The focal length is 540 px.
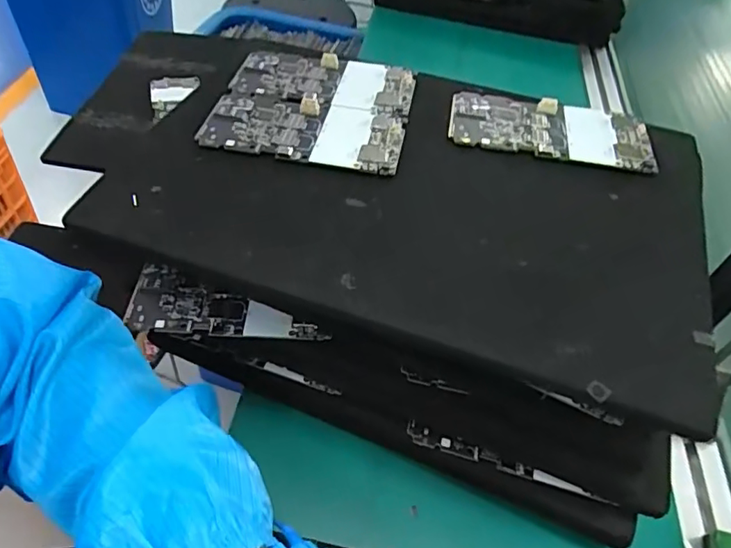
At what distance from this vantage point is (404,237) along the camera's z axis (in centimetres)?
31.5

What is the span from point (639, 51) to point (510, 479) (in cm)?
175.0

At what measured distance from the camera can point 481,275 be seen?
0.989 ft

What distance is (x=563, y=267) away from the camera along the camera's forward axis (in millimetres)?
306

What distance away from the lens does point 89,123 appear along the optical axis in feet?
2.20

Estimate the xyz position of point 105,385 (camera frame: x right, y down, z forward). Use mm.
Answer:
(-135, 58, 264)

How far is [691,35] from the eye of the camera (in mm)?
1716

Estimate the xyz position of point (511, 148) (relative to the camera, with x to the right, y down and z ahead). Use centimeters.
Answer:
(9.4, -8.1, 37.2)

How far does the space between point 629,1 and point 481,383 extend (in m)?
1.64

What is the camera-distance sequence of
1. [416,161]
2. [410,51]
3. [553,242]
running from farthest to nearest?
[410,51], [416,161], [553,242]

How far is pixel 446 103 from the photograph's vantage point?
1.319 feet

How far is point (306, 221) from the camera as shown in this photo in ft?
1.03

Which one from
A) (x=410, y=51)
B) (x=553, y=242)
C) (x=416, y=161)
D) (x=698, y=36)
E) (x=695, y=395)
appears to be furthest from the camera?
(x=698, y=36)

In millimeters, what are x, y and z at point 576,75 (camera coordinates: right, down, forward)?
(282, -267, 785)

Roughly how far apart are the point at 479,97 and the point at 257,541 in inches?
13.04

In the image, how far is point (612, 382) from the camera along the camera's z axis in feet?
0.83

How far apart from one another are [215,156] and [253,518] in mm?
222

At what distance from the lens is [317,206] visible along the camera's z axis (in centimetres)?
32.2

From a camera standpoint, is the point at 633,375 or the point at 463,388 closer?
the point at 633,375

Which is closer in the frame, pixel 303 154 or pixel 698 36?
pixel 303 154

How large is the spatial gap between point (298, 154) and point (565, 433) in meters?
0.23

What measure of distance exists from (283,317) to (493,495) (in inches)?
6.78

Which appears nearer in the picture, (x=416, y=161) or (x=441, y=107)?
(x=416, y=161)
